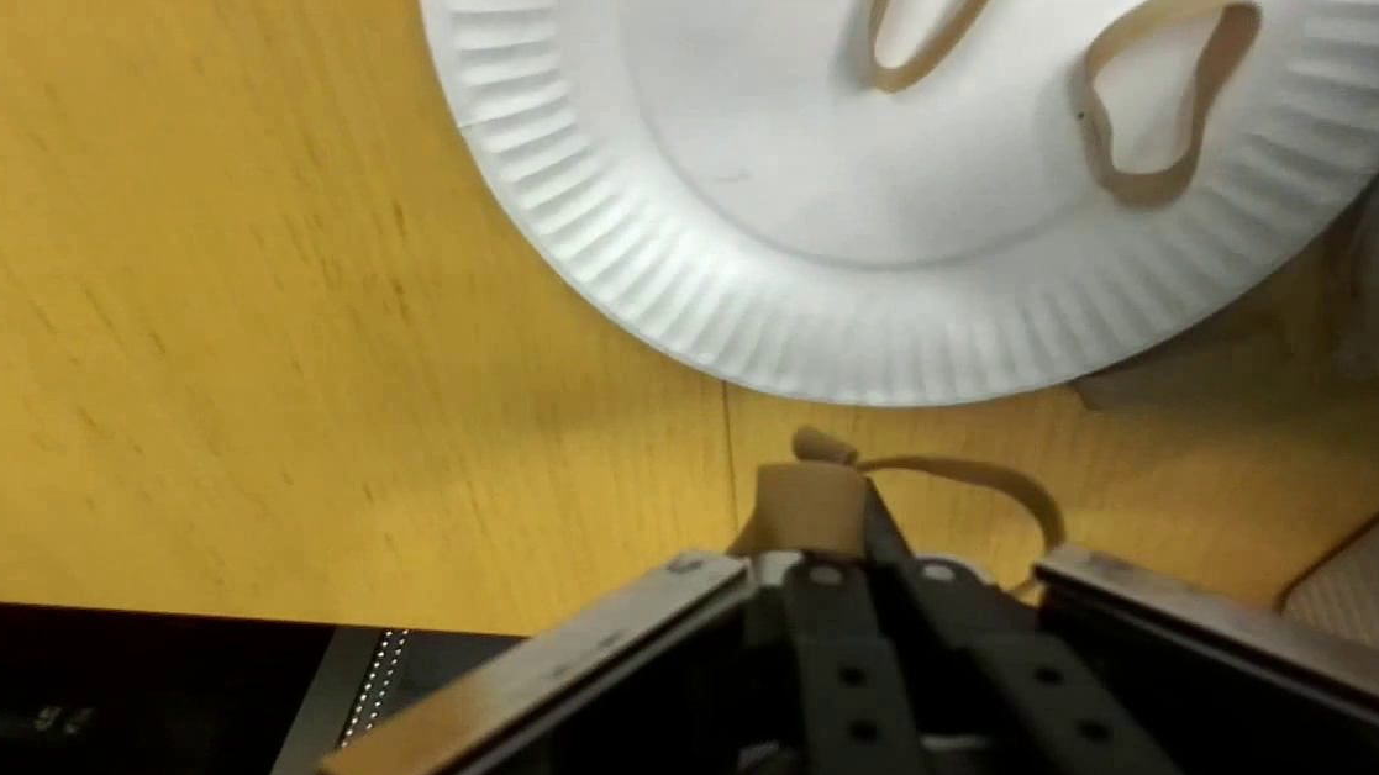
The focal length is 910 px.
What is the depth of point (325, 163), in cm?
26.9
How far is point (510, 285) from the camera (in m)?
0.292
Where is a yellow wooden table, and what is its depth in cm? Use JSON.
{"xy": [261, 369], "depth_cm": 33.8}
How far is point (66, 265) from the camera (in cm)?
31.4
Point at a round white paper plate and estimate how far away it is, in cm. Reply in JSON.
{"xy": [864, 337], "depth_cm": 27.4}
